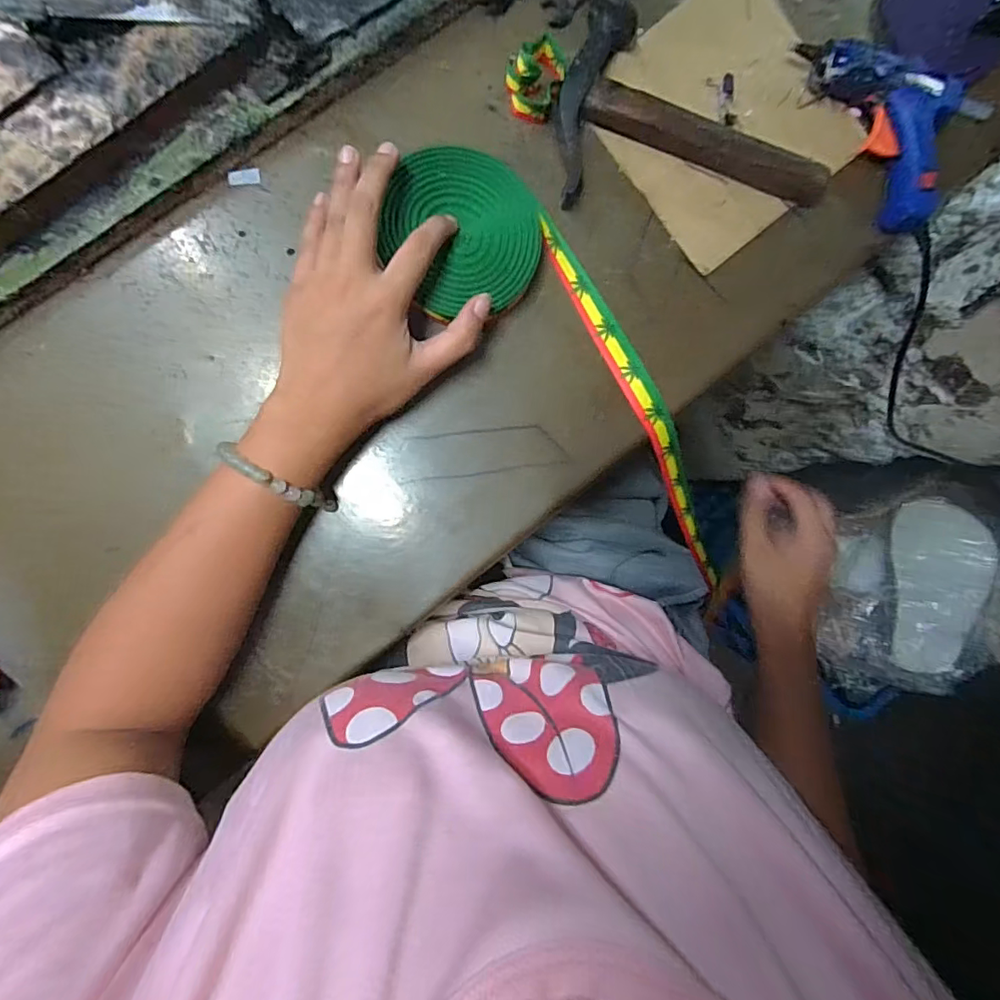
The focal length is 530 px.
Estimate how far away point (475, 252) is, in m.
0.323
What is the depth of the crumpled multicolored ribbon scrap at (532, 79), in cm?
34.1
